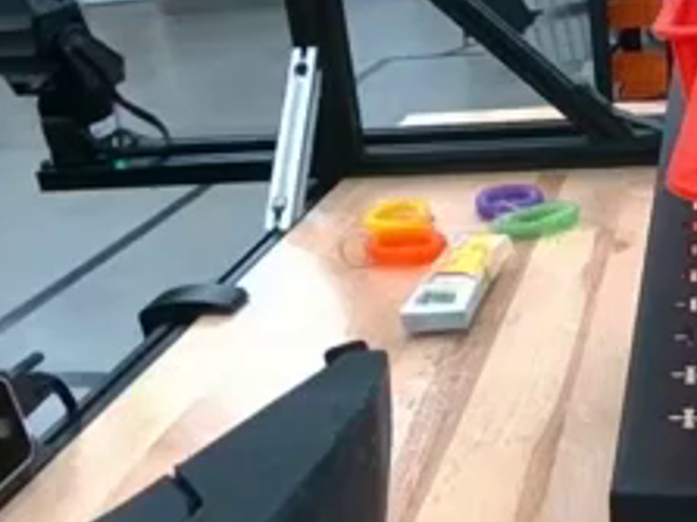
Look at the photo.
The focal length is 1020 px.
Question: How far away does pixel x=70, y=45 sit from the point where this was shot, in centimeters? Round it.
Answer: About 96 centimeters.

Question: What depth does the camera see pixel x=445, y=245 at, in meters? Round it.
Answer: About 0.68 meters.

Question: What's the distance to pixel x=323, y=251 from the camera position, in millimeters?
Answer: About 706 millimeters.

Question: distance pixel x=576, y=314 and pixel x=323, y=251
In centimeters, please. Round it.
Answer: About 21 centimeters.

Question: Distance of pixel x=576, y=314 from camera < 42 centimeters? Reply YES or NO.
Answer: NO.

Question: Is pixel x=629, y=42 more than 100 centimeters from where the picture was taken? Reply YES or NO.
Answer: YES.

